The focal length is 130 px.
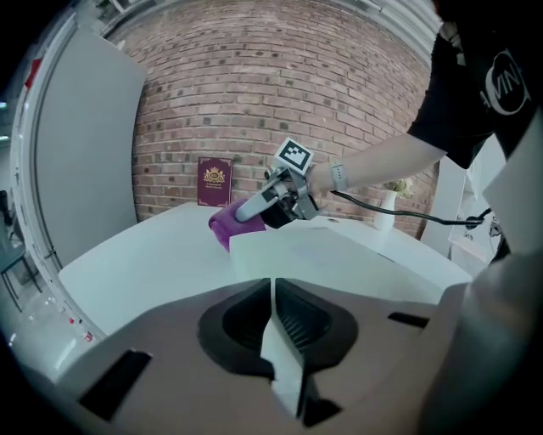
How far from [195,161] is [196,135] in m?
0.131

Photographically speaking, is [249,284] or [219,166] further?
[219,166]

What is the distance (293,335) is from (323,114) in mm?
771

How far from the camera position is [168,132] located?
1.602ft

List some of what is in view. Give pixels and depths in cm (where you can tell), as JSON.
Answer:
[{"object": "pale sheet", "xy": [339, 254]}, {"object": "cloth", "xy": [223, 225], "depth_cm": 21.3}]

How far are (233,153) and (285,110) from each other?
0.318m

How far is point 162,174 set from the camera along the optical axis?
0.554 m

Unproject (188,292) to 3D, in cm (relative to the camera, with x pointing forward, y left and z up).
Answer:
(15.7, 12.4, -11.5)

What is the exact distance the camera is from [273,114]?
505mm

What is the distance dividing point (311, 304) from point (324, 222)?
0.547 meters

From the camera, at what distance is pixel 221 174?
53.4cm

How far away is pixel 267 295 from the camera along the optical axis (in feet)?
0.306

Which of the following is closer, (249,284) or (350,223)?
(249,284)

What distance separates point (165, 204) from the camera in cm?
60.4

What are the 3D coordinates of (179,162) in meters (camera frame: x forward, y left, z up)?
(0.545, 0.467, 0.275)

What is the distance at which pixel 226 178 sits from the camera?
541mm

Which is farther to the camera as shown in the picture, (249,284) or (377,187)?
(377,187)

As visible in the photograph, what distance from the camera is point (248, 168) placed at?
58.0cm
